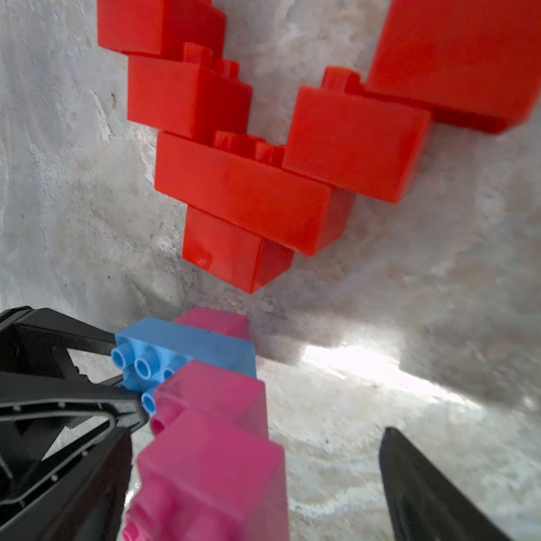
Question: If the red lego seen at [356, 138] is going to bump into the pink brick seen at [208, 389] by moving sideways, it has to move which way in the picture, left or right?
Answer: Left

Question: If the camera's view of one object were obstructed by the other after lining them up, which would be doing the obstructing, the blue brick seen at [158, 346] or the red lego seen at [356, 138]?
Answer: The red lego

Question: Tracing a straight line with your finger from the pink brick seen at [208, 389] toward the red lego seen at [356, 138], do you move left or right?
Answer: Right

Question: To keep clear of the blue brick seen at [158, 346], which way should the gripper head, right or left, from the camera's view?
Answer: Right

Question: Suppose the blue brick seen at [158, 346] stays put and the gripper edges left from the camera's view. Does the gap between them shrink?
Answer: Yes

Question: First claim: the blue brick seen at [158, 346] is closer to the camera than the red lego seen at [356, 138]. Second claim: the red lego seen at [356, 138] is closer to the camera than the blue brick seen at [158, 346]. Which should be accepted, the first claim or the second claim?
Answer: The second claim

